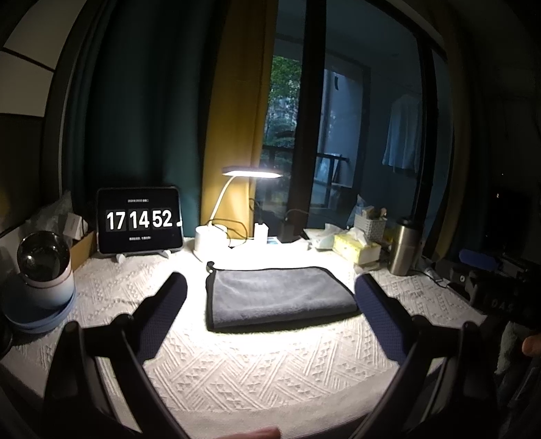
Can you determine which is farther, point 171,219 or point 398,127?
point 398,127

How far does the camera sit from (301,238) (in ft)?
2.320

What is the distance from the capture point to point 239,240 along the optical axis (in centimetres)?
66.5

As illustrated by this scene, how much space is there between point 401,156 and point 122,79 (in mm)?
2113

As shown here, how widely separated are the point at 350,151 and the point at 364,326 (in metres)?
2.405

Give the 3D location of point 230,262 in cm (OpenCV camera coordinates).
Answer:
(-10.4, 11.2, 53.8)

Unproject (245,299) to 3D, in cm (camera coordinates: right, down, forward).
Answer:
(-4.9, 15.5, 39.1)

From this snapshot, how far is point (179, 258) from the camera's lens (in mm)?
518

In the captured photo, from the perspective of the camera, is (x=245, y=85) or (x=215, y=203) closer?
(x=245, y=85)

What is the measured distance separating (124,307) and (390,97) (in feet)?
8.341

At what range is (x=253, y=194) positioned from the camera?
64.2 cm

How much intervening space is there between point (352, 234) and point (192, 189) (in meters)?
0.497

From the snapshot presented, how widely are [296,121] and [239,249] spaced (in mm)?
531

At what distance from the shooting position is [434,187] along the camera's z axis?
1027mm

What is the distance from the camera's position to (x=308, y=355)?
10.90 inches

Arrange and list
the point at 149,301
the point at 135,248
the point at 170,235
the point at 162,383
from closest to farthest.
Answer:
the point at 149,301 < the point at 162,383 < the point at 135,248 < the point at 170,235

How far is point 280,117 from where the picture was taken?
77.9 centimetres

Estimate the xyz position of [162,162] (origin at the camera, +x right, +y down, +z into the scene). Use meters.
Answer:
(-0.306, -0.162, 0.530)

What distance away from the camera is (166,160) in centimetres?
53.1

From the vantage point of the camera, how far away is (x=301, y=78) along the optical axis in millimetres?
693

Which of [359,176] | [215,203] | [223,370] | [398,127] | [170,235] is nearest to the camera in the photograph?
[223,370]

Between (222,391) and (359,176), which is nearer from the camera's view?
(222,391)

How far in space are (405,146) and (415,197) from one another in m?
0.848
